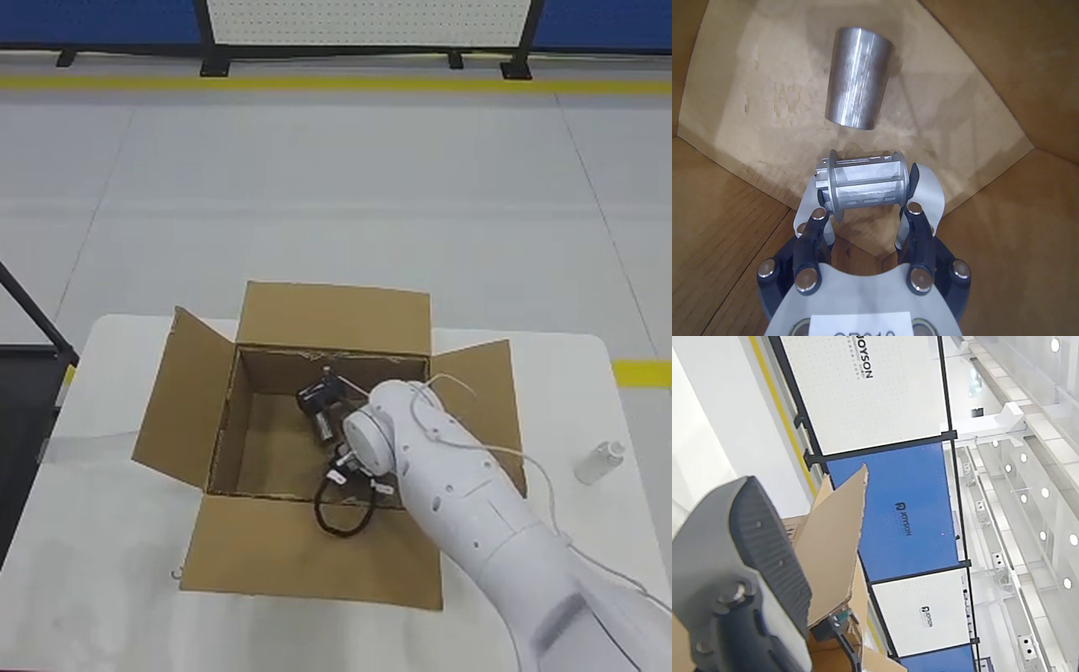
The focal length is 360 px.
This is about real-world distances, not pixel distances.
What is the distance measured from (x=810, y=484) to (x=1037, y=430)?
20.065ft

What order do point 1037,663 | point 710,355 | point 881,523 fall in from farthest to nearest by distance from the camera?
point 1037,663 → point 881,523 → point 710,355

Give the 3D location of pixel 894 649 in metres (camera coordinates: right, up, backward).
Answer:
(0.247, -1.828, -4.513)

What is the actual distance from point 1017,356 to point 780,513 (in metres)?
8.09

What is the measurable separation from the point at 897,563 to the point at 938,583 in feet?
1.79

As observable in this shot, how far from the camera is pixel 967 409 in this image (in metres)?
8.32

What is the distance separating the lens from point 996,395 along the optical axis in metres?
8.30

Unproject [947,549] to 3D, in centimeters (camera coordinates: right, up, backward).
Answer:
(72.0, -45.4, -350.5)

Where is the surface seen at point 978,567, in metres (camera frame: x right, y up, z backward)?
(2.217, -1.369, -7.463)

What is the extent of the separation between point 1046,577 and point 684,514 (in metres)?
8.07

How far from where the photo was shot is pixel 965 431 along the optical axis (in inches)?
302.03

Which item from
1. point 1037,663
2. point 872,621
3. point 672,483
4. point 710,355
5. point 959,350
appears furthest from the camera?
point 959,350

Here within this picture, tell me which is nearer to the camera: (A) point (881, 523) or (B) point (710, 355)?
(B) point (710, 355)

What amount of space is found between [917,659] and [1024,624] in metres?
3.35

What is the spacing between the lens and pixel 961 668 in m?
4.76

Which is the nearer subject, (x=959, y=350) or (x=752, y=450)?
(x=752, y=450)

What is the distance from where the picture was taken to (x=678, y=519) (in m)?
0.52

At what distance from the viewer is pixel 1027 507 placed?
7.96 meters

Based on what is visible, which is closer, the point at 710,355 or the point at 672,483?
the point at 672,483

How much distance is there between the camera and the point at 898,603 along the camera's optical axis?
4.01m

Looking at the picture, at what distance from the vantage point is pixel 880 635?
4310 mm

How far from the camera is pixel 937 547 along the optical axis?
3491 mm

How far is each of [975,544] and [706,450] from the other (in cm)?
755.9
